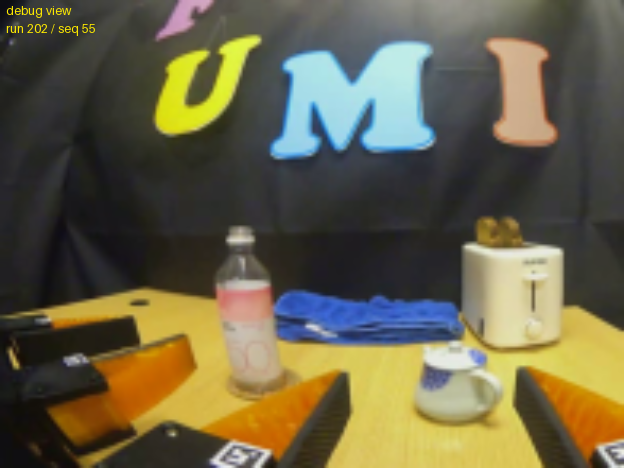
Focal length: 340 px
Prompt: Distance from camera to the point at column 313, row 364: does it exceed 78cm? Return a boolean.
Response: False

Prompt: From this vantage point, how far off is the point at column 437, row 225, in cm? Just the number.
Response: 63.0

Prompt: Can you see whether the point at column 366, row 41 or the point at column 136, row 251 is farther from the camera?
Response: point at column 136, row 251

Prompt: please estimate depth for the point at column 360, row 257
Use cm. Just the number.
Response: 67.3

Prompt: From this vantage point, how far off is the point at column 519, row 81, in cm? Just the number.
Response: 58.3

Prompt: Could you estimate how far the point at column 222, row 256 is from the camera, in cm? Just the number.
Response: 76.8

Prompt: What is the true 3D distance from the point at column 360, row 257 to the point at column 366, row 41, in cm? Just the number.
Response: 55.4

